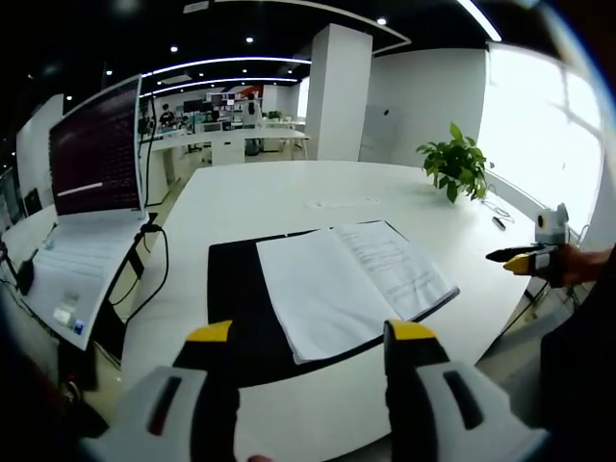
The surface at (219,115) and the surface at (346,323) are 187 in apart.
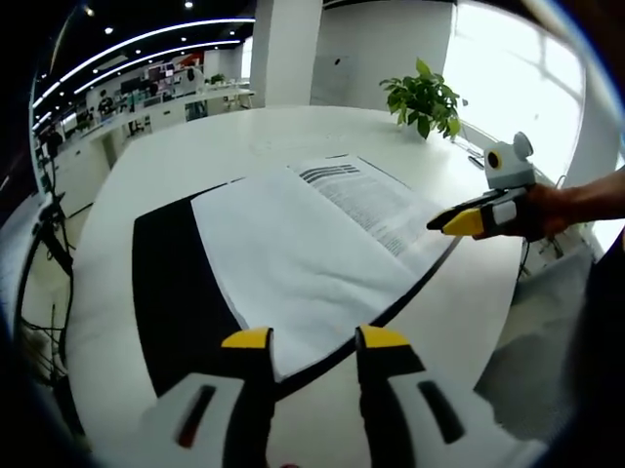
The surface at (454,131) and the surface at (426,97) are 9 in apart.
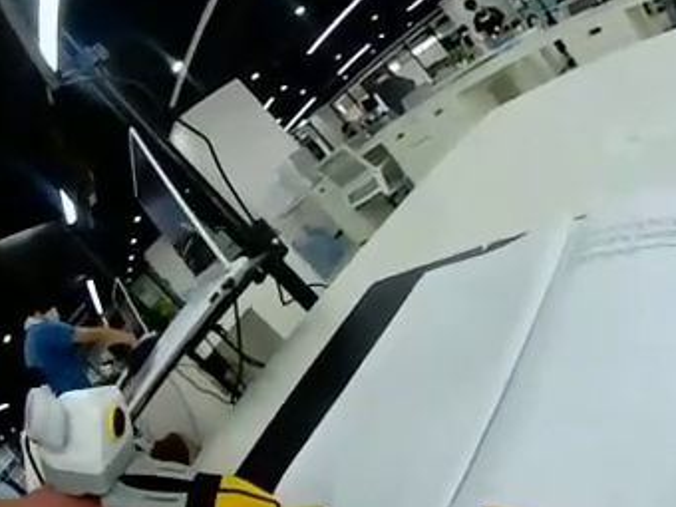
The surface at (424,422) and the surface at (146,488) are 9 in apart.
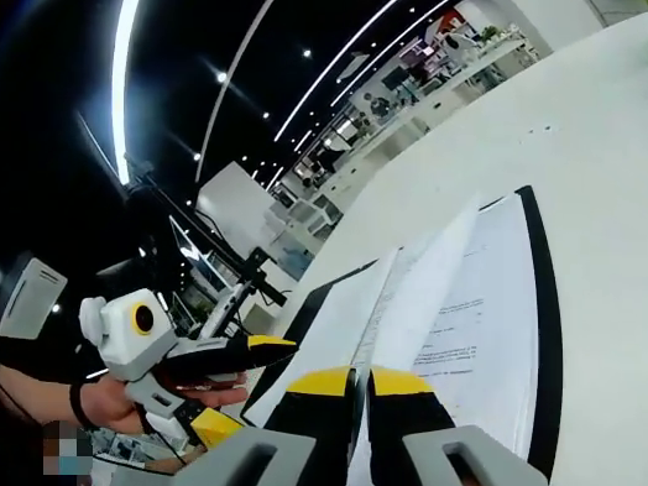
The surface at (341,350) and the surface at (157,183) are 29 in apart.
